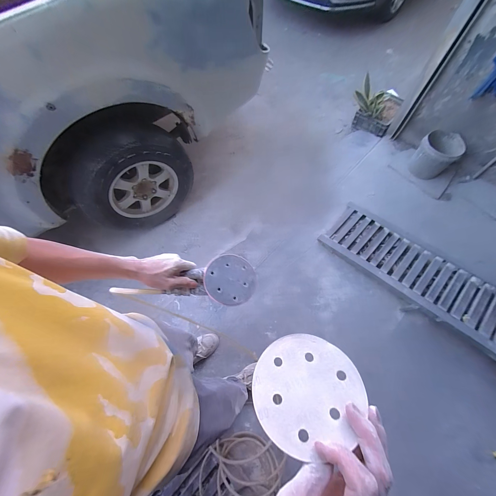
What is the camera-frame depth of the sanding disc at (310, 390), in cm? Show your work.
Edges: (310, 334), (310, 462)
Real size across the view ≈ 14.2 cm
Size in pixels = 462 − 334 = 128 px
Focal length ≈ 230 px
Distance from the camera = focal length × real size / size in pixels = 230 × 14.2 / 128 = 25.5 cm
